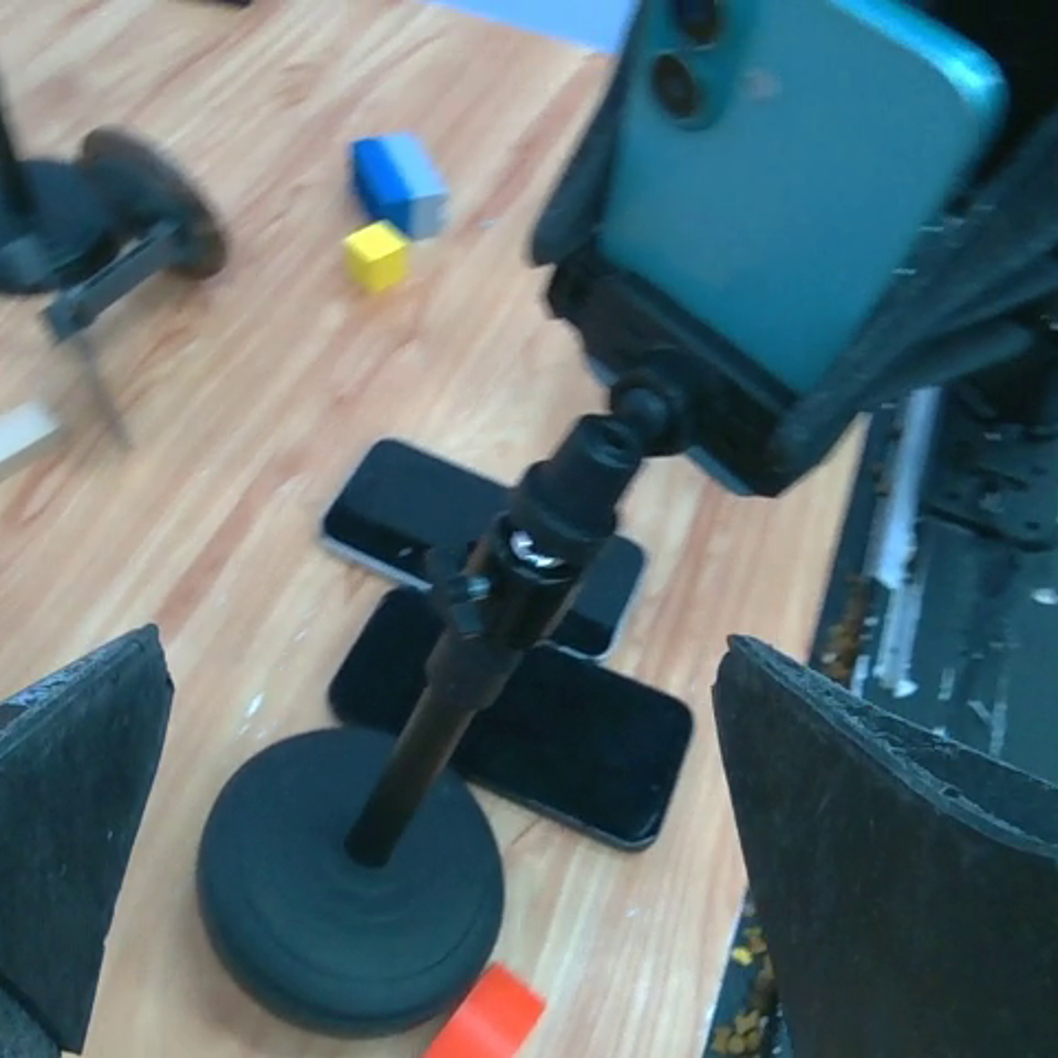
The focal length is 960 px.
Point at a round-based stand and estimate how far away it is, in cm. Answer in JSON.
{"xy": [351, 942], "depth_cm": 31.9}
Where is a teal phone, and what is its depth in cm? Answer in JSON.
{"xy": [812, 109], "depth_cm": 17.2}
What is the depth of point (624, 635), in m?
0.433
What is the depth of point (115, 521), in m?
0.449
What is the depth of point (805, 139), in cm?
17.7
